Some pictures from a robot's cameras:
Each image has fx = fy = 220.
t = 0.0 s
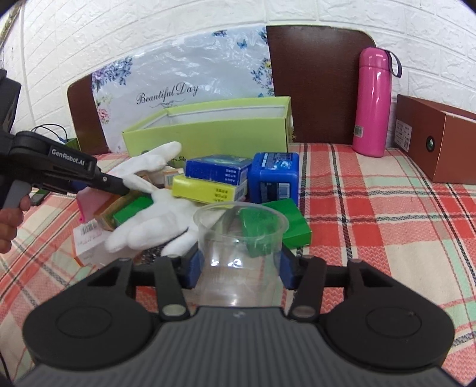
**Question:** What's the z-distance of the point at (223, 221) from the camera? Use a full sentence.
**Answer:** The estimated depth of the point at (223, 221) from the camera is 0.154 metres.

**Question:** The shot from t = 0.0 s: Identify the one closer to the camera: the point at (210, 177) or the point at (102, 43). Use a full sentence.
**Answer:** Comparing the point at (210, 177) with the point at (102, 43), the nearer to the camera is the point at (210, 177).

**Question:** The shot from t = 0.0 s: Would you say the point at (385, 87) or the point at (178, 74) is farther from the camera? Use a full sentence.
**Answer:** Looking at the point at (385, 87) and the point at (178, 74), the one further back is the point at (178, 74).

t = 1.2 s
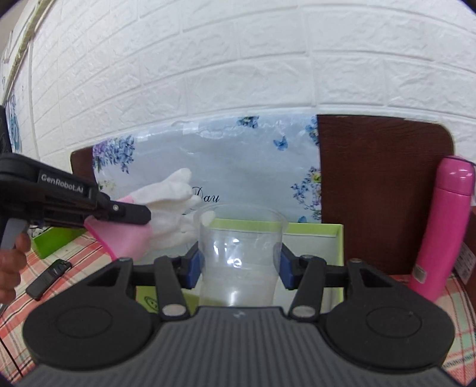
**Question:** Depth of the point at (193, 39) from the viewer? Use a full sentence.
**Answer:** The point at (193, 39) is at a depth of 0.290 metres.

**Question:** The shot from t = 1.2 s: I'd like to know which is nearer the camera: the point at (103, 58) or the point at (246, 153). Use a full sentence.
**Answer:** For the point at (103, 58) versus the point at (246, 153), closer to the camera is the point at (246, 153).

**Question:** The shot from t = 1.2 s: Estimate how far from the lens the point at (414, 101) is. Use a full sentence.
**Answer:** The image puts the point at (414, 101) at a depth of 0.214 metres.

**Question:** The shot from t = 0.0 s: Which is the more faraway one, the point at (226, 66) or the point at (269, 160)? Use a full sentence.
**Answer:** As for the point at (226, 66) and the point at (269, 160), the farther away is the point at (226, 66).

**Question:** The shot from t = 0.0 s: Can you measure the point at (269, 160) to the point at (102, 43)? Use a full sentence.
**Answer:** The point at (269, 160) and the point at (102, 43) sit about 0.581 metres from each other.

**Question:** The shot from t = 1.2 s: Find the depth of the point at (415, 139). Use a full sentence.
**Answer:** The distance between the camera and the point at (415, 139) comes out to 0.217 metres.

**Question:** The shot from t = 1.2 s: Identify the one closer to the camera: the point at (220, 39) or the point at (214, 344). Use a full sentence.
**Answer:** Of the point at (220, 39) and the point at (214, 344), the one in front from the camera's view is the point at (214, 344).

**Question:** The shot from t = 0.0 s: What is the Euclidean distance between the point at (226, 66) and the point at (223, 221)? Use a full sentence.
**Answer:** The real-world distance between the point at (226, 66) and the point at (223, 221) is approximately 0.361 metres.

